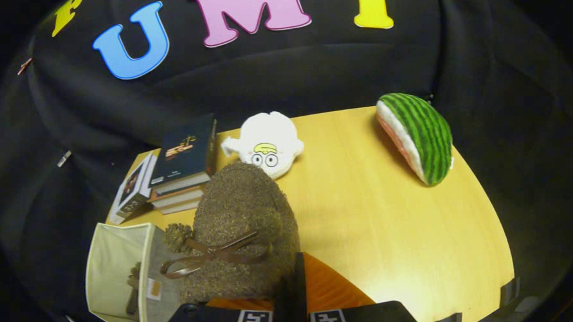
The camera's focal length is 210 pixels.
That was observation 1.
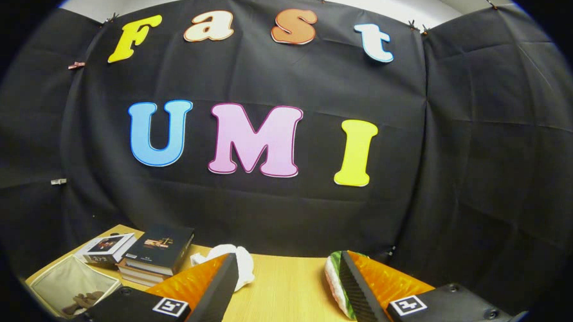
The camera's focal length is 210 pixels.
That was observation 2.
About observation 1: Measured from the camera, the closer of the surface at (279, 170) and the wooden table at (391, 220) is the wooden table at (391, 220).
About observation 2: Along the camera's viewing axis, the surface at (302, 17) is 80.0 cm out.
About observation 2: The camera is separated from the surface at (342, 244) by 92.5 cm.
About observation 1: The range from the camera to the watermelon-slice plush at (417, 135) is 38.6 cm.
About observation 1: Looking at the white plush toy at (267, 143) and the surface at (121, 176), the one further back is the surface at (121, 176).
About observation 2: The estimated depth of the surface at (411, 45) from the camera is 87.3 cm.
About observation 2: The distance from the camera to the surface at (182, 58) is 77.5 cm.
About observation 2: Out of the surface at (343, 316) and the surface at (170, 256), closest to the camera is the surface at (343, 316).
